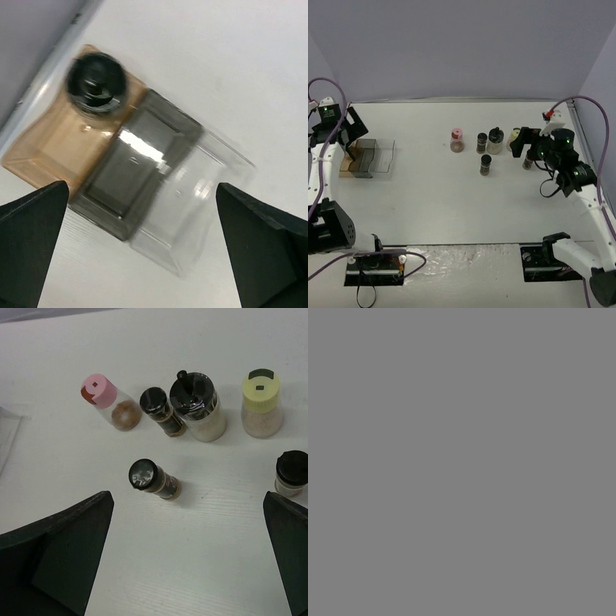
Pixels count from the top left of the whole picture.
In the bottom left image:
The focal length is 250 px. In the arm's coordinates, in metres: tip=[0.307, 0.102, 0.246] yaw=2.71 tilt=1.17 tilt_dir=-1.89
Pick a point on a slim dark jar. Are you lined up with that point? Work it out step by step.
Slim dark jar: at (161, 410)
Spot straight below the gripper: (235, 522)
Offset right in the picture ≈ -0.081 m
Offset up in the picture ≈ 0.148 m
Picture right, in the arm's axes = (cos(yaw), sin(yaw)) = (cos(2.71), sin(2.71)) = (-0.908, 0.418)
Picture up, in the arm's axes = (-sin(yaw), cos(yaw)) = (-0.418, -0.908)
Move = offset right * picture right + offset up * picture up = -0.081 * (-0.908, 0.418) + 0.148 * (-0.418, -0.908) = (0.012, -0.168) m
Target = tip + move = (0.307, 0.102) + (0.012, -0.168) = (0.319, -0.066) m
Length of the move = sqrt(0.012^2 + (-0.168)^2) = 0.168 m
Lined up (within 0.02 m)? 0.168 >= 0.02, so no
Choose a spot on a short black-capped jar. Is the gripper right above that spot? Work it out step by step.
Short black-capped jar: at (294, 473)
Spot straight below the gripper: (235, 522)
Offset right in the picture ≈ 0.079 m
Offset up in the picture ≈ 0.044 m
Picture right, in the arm's axes = (cos(yaw), sin(yaw)) = (cos(2.71), sin(2.71)) = (-0.908, 0.418)
Picture up, in the arm's axes = (-sin(yaw), cos(yaw)) = (-0.418, -0.908)
Move = offset right * picture right + offset up * picture up = 0.079 * (-0.908, 0.418) + 0.044 * (-0.418, -0.908) = (-0.090, -0.007) m
Target = tip + move = (0.307, 0.102) + (-0.090, -0.007) = (0.217, 0.095) m
Length of the move = sqrt((-0.090)^2 + (-0.007)^2) = 0.090 m
Lined up (within 0.02 m)? 0.090 >= 0.02, so no
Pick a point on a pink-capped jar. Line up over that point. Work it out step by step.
Pink-capped jar: at (108, 401)
Spot straight below the gripper: (235, 522)
Offset right in the picture ≈ -0.176 m
Offset up in the picture ≈ 0.186 m
Picture right, in the arm's axes = (cos(yaw), sin(yaw)) = (cos(2.71), sin(2.71)) = (-0.908, 0.418)
Picture up, in the arm's axes = (-sin(yaw), cos(yaw)) = (-0.418, -0.908)
Move = offset right * picture right + offset up * picture up = -0.176 * (-0.908, 0.418) + 0.186 * (-0.418, -0.908) = (0.082, -0.242) m
Target = tip + move = (0.307, 0.102) + (0.082, -0.242) = (0.389, -0.140) m
Length of the move = sqrt(0.082^2 + (-0.242)^2) = 0.256 m
Lined up before moving (within 0.02 m)? 0.256 >= 0.02, so no
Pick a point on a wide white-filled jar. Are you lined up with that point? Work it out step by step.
Wide white-filled jar: at (198, 405)
Spot straight below the gripper: (235, 522)
Offset right in the picture ≈ -0.024 m
Offset up in the picture ≈ 0.139 m
Picture right, in the arm's axes = (cos(yaw), sin(yaw)) = (cos(2.71), sin(2.71)) = (-0.908, 0.418)
Picture up, in the arm's axes = (-sin(yaw), cos(yaw)) = (-0.418, -0.908)
Move = offset right * picture right + offset up * picture up = -0.024 * (-0.908, 0.418) + 0.139 * (-0.418, -0.908) = (-0.036, -0.136) m
Target = tip + move = (0.307, 0.102) + (-0.036, -0.136) = (0.271, -0.034) m
Length of the move = sqrt((-0.036)^2 + (-0.136)^2) = 0.141 m
Lined up (within 0.02 m)? 0.141 >= 0.02, so no
